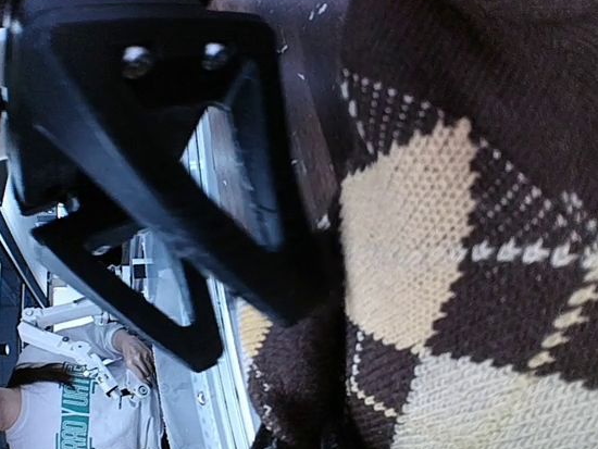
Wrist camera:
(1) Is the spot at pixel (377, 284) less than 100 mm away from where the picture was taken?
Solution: Yes.
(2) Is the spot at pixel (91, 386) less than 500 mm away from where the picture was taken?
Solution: No.
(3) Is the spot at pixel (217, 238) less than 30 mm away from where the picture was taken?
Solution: No.
